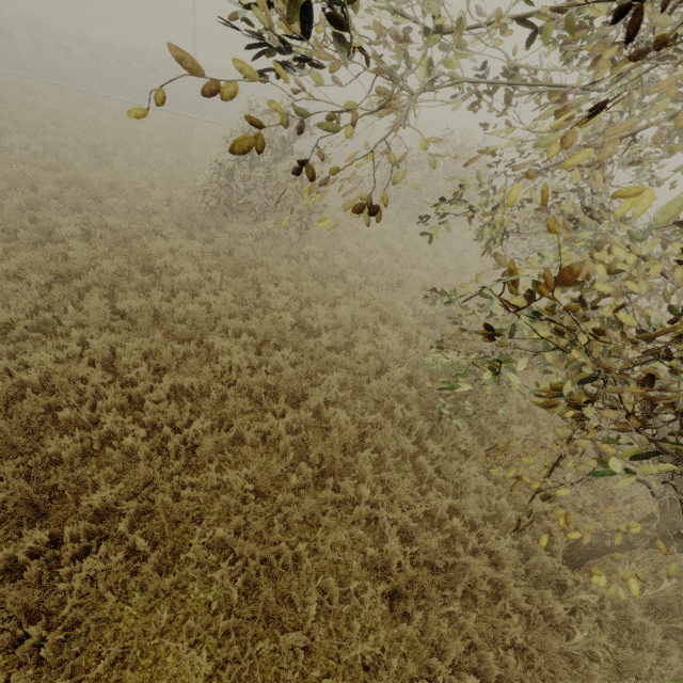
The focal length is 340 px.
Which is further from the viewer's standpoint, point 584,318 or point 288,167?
point 288,167

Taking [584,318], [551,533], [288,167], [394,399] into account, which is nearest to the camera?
[551,533]

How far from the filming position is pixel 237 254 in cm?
945

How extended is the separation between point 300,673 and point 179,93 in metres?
31.0

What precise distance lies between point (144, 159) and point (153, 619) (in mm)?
15229

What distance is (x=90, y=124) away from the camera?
15.0 metres

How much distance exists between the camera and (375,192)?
1449cm

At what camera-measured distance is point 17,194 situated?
30.4 feet

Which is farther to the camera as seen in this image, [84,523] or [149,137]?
[149,137]

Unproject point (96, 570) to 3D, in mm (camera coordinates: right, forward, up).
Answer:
(-2804, 3910, -2621)

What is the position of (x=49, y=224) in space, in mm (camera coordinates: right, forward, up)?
(-7625, 8922, 3053)

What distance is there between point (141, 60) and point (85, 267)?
3068 cm

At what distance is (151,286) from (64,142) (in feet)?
32.0

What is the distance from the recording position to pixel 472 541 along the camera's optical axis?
204 inches

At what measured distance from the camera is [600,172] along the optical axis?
3.26 m

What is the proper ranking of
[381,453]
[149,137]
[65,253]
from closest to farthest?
[381,453], [65,253], [149,137]

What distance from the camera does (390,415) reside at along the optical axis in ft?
23.0

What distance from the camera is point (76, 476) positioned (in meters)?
4.76

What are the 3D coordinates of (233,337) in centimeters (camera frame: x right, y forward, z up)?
(-243, 765, 8)

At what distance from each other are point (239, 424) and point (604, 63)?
578 centimetres

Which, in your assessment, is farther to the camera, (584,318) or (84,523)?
(84,523)

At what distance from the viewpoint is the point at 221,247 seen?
9938 millimetres

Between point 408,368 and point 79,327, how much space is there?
6959 mm
